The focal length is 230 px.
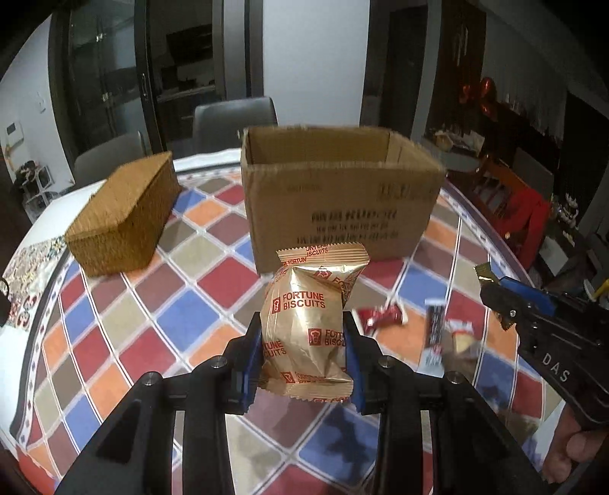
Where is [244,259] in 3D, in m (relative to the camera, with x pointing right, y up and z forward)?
(-0.081, -0.001, 0.325)

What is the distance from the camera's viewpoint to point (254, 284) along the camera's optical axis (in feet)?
0.969

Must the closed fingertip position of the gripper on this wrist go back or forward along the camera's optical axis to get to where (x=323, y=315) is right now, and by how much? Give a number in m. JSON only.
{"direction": "back", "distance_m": 0.036}

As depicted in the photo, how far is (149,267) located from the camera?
12.19 inches

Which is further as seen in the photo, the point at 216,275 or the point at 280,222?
the point at 216,275

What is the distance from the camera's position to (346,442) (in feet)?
0.554

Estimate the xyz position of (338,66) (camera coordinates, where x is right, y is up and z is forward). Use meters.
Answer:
(0.209, 1.097, 0.993)

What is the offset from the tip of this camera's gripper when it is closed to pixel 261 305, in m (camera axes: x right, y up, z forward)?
(-0.048, -0.021, 0.145)

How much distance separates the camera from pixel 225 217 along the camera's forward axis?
0.391 meters

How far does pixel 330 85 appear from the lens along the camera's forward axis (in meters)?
1.082

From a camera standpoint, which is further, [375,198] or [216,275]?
[216,275]

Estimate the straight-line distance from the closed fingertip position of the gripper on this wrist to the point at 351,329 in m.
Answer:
0.039

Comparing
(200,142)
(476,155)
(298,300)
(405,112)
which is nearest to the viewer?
(298,300)

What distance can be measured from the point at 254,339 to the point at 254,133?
0.965 ft

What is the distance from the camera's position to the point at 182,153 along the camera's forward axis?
2.488 m

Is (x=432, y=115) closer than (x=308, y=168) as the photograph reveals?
No

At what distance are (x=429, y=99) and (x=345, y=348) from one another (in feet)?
9.047

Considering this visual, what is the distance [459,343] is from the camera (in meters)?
0.226

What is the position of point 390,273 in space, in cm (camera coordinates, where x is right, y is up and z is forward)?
(12.4, -2.0, 31.2)

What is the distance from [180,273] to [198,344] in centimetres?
11.6

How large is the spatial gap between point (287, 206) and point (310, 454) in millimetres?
244

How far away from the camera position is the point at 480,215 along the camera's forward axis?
0.427m

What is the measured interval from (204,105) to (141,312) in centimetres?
97.7

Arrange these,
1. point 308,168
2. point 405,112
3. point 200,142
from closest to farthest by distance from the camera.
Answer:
point 308,168, point 200,142, point 405,112

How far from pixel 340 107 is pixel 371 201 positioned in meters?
1.294

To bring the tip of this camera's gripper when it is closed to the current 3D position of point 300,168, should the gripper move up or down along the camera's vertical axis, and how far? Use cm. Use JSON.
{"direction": "up", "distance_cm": 11.5}

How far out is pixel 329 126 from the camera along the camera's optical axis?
307 millimetres
